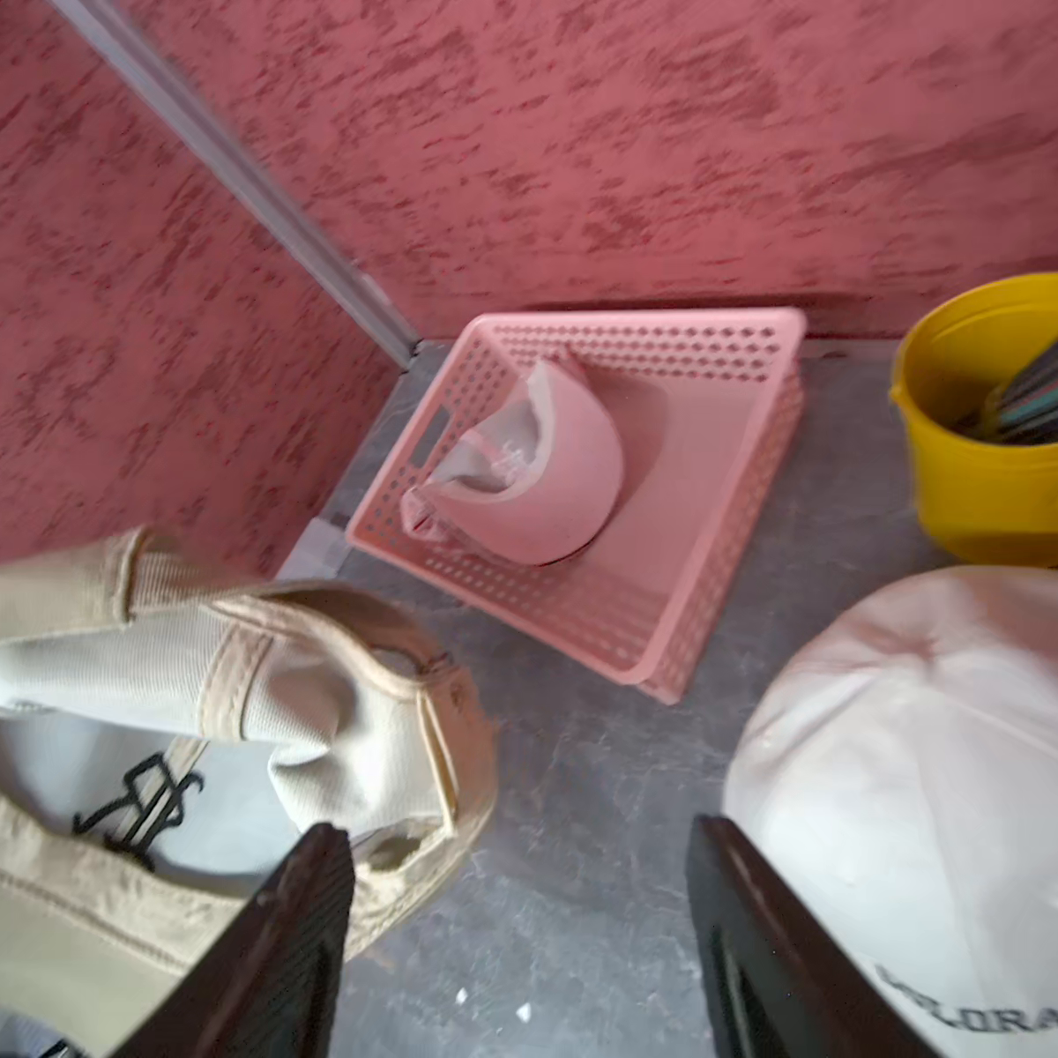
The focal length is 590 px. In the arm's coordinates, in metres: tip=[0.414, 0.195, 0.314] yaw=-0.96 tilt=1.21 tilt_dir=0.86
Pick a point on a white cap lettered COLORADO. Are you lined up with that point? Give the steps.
White cap lettered COLORADO: pixel (986, 779)
Where the gripper would land if lowered straight down: (846, 970)
Error right in the image: about 0.078 m
Error up in the image: about 0.043 m
Image right, in the arm's axes = (cos(yaw), sin(yaw)) = (cos(-0.96), sin(-0.96)) = (0.574, -0.819)
Image up, in the arm's axes = (-sin(yaw), cos(yaw)) = (0.819, 0.574)
Move = error right * image right + error up * image up = 0.078 * (0.574, -0.819) + 0.043 * (0.819, 0.574) = (0.080, -0.039) m
Goal = tip + move = (0.414, 0.195) + (0.080, -0.039) = (0.494, 0.156) m
Length of the move = sqrt(0.080^2 + (-0.039)^2) = 0.089 m
Lined up (within 0.02 m)? 0.089 >= 0.02, so no
